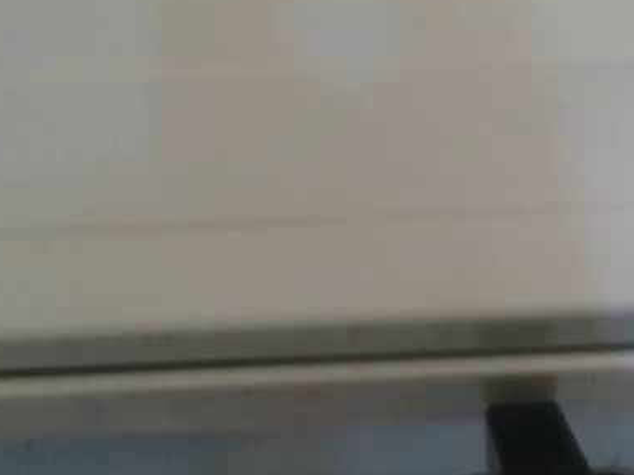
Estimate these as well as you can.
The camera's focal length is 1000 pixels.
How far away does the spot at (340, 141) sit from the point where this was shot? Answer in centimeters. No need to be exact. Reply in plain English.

The spot at (340, 141) lies at roughly 18 cm from the camera.

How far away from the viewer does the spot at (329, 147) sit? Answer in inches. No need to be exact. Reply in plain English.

Along the camera's viewing axis, the spot at (329, 147) is 7 in out.

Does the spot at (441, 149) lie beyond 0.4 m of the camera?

No.

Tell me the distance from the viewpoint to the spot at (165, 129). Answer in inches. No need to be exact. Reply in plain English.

The camera sees the spot at (165, 129) at a depth of 7 in.

